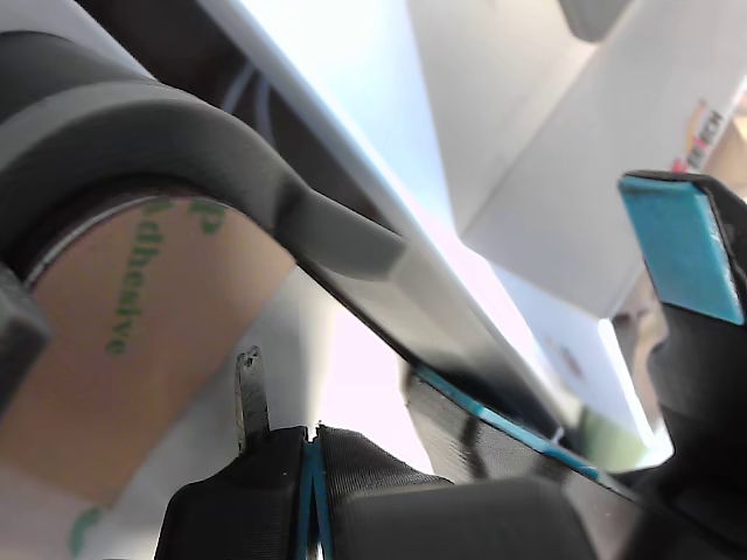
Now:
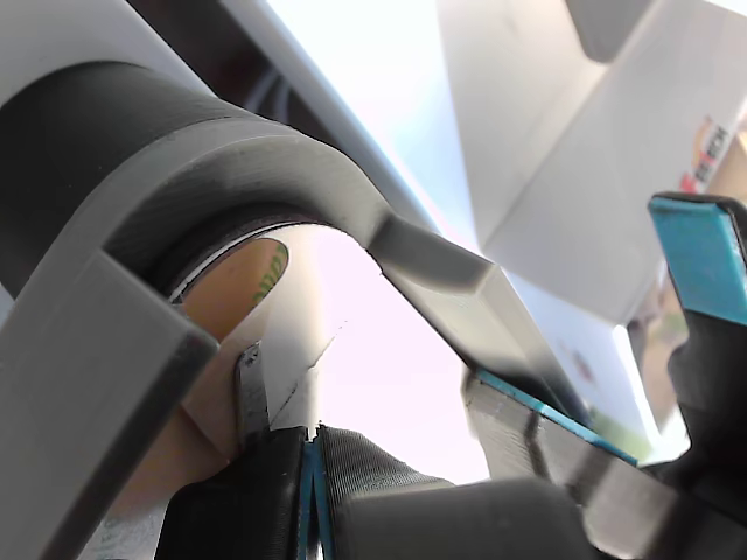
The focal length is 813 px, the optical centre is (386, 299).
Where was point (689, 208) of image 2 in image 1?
[662, 187]
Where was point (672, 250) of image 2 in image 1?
[648, 235]
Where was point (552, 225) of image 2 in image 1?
[535, 212]
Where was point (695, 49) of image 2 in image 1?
[690, 30]
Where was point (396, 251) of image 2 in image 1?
[306, 231]
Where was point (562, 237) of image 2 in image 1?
[545, 224]
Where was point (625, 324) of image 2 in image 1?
[610, 319]
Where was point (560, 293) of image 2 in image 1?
[542, 284]
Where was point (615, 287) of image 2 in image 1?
[601, 278]
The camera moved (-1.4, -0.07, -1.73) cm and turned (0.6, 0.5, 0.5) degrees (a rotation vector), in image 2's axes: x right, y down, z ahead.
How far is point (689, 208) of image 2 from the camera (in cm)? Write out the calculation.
Same point in image 1: (662, 187)
Lens distortion: too large to triangulate
Estimated depth ~ 16.3 cm
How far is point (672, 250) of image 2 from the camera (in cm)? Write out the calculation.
Same point in image 1: (648, 235)
Lens distortion: too large to triangulate
Estimated depth ~ 17.7 cm
